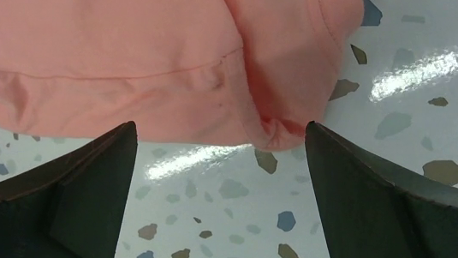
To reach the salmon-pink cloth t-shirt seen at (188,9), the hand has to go left.
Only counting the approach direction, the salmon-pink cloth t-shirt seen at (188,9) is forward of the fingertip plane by 82 mm.
